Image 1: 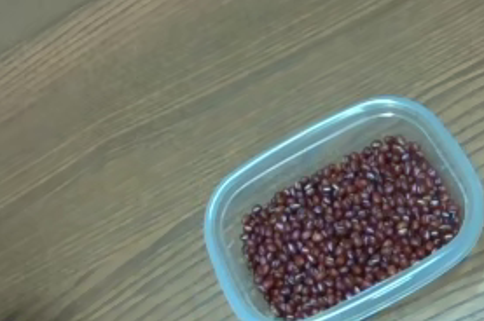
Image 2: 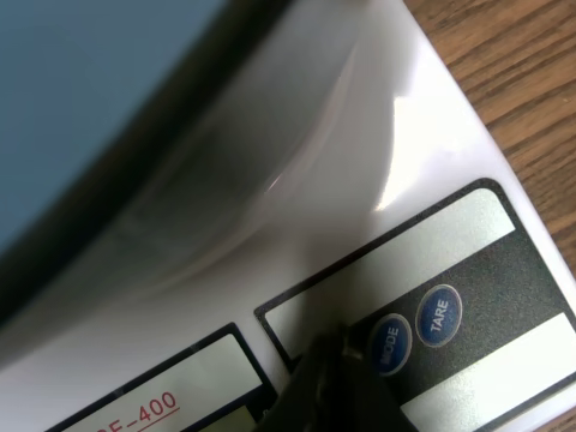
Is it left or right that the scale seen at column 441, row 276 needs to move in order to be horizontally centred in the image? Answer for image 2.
Left
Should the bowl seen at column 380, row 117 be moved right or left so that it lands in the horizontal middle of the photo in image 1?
Left
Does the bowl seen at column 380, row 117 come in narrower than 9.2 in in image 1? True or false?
True
